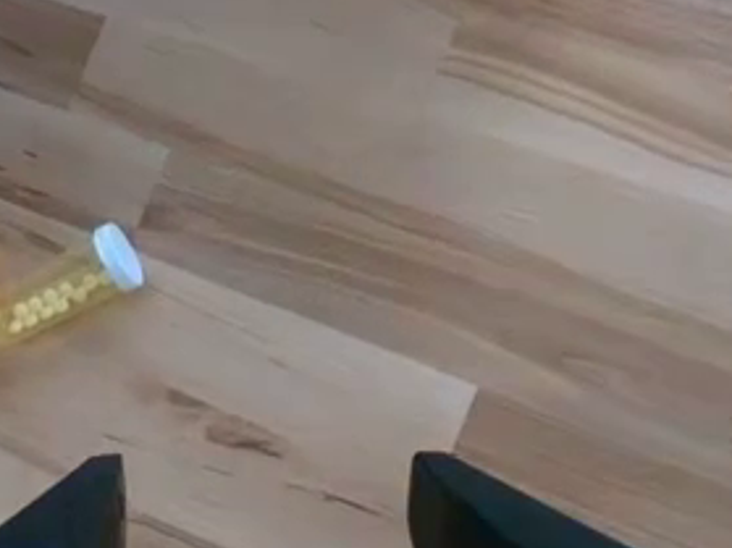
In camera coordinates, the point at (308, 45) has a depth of 344 mm.
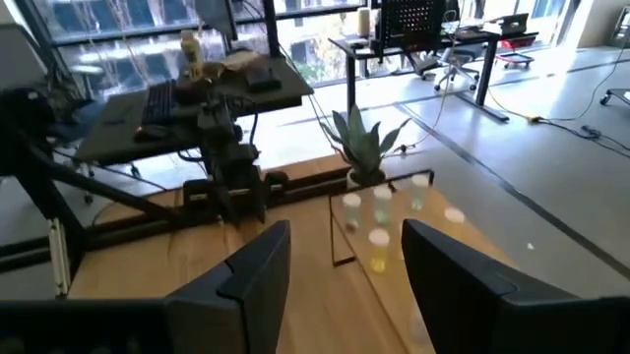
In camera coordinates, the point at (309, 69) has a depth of 3731 mm.
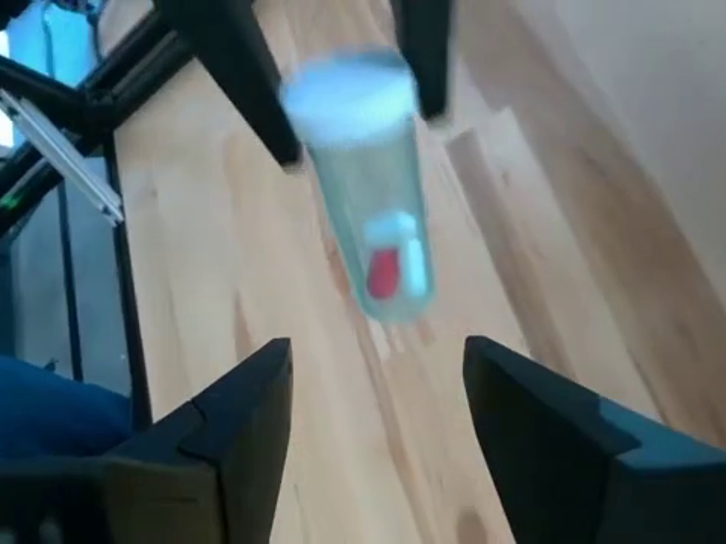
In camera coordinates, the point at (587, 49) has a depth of 273 mm.
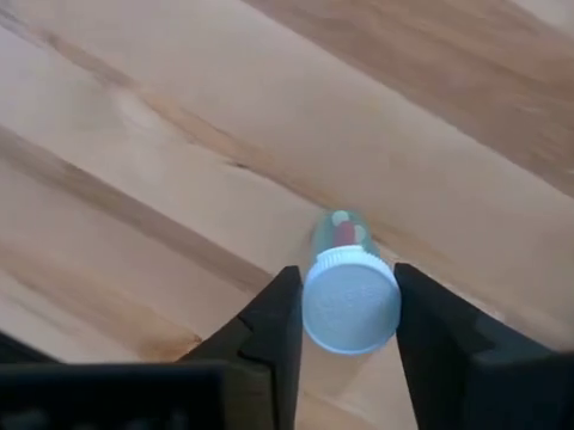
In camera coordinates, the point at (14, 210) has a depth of 172 mm.
